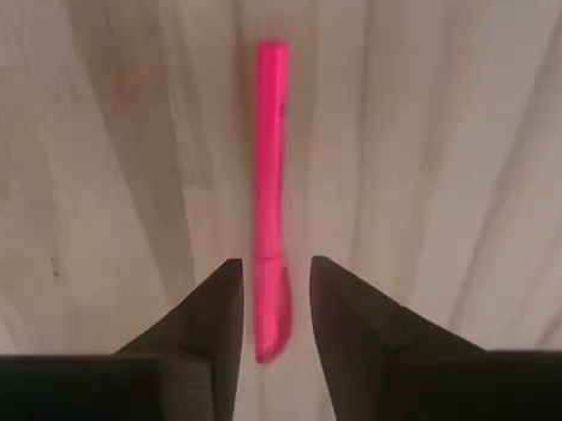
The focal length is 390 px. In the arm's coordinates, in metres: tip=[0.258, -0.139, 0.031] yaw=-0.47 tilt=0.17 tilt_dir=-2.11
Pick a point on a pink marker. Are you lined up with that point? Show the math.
Pink marker: at (270, 169)
Where the gripper would land: (272, 205)
Gap right in the picture ≈ -0.002 m
Gap up in the picture ≈ 0.015 m
Picture right, in the arm's axes = (cos(yaw), sin(yaw)) = (cos(-0.47), sin(-0.47)) = (0.892, -0.453)
Picture up, in the arm's axes = (-sin(yaw), cos(yaw)) = (0.453, 0.892)
Move = gap right · picture right + gap up · picture up = -0.002 · (0.892, -0.453) + 0.015 · (0.453, 0.892) = (0.005, 0.014) m
New position = tip + move = (0.258, -0.139) + (0.005, 0.014) = (0.263, -0.125) m
Length of the move = √(0.005² + 0.014²) = 0.015 m
Lined up (within 0.02 m)? 0.015 < 0.02, so yes
